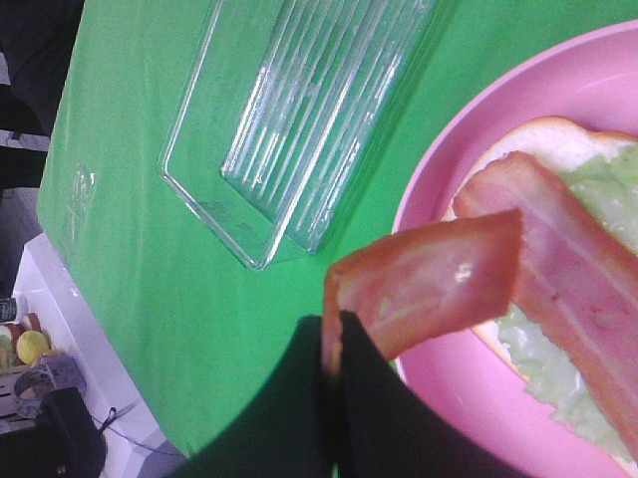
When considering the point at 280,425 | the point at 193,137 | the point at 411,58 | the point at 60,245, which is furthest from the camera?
the point at 60,245

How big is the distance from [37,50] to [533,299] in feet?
3.121

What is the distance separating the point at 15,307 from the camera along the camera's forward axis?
116.1 centimetres

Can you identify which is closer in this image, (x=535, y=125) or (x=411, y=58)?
(x=535, y=125)

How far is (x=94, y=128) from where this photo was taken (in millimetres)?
519

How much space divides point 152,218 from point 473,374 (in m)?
0.313

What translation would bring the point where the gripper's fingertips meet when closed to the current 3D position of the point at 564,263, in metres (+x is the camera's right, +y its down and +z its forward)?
(0.092, -0.015, 0.068)

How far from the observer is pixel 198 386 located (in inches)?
15.31

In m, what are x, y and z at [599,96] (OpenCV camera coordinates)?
(0.112, -0.050, 0.201)

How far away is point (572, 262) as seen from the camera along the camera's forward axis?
0.612 feet

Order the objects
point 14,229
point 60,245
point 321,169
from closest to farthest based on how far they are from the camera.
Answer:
point 321,169, point 60,245, point 14,229

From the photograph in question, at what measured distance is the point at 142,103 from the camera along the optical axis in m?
0.459

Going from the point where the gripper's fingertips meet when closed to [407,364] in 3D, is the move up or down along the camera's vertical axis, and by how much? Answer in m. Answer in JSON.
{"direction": "down", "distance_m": 0.035}

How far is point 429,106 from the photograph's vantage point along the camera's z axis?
0.870 ft

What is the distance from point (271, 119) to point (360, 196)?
0.096m

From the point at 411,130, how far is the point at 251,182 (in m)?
0.131

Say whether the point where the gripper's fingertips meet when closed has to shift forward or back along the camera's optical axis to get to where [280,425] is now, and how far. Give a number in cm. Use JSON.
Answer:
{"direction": "back", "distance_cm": 4.8}

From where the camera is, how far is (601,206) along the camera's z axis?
0.183 metres

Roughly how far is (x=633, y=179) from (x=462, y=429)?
127 millimetres

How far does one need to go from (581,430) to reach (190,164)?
0.319m

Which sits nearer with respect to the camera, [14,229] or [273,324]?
[273,324]

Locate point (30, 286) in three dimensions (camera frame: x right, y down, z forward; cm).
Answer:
(-64.9, 14.7, 113.3)

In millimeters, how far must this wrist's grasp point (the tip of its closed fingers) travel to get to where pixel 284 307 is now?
213

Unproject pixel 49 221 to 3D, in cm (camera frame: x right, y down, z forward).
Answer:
(-31.8, 0.1, 59.4)

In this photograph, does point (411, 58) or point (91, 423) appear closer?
point (411, 58)

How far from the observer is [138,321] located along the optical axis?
45.4 centimetres

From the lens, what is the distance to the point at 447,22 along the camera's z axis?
0.854 ft
